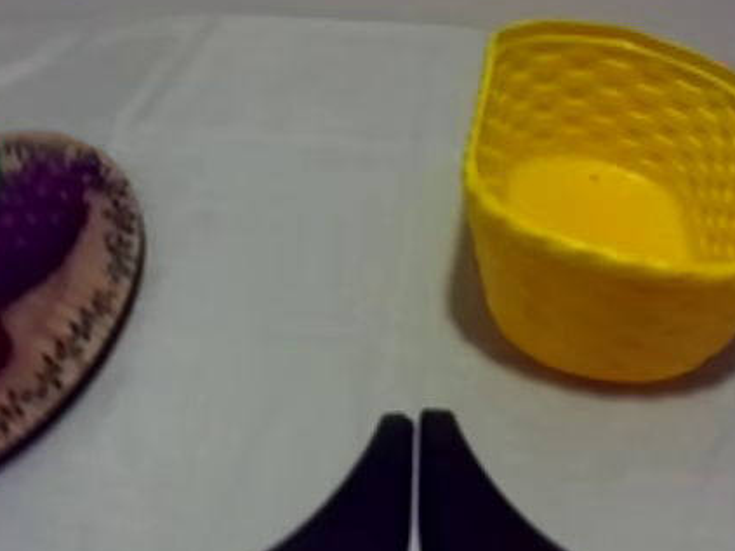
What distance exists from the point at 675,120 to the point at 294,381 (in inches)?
11.93

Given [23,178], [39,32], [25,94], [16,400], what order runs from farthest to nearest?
[39,32] > [25,94] > [23,178] > [16,400]

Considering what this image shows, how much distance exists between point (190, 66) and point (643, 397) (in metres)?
0.446

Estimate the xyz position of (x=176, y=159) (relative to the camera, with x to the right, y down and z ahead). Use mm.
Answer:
(-138, -83, 467)

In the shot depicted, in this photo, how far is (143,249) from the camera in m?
0.401

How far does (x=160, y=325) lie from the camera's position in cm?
36.7

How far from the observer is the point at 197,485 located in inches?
11.94

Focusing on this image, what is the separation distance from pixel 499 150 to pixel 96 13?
0.472m

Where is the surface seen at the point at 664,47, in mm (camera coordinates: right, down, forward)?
(193, -152, 396)

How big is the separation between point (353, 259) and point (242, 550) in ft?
0.607

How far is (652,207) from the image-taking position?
1.421 ft

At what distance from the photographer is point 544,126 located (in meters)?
0.447

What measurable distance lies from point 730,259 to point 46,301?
0.406 meters

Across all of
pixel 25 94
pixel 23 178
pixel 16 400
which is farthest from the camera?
pixel 25 94

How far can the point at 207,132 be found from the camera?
0.487m

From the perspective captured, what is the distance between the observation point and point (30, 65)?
56.8 cm

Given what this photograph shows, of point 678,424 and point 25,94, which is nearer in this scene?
point 678,424

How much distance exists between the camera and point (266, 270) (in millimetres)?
396

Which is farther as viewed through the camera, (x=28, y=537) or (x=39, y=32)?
(x=39, y=32)

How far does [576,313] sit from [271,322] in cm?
16.5

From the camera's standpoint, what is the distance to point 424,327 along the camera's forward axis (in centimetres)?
36.9

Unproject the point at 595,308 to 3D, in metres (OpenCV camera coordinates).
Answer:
(0.100, 0.015, 0.285)

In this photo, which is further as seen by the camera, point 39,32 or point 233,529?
point 39,32
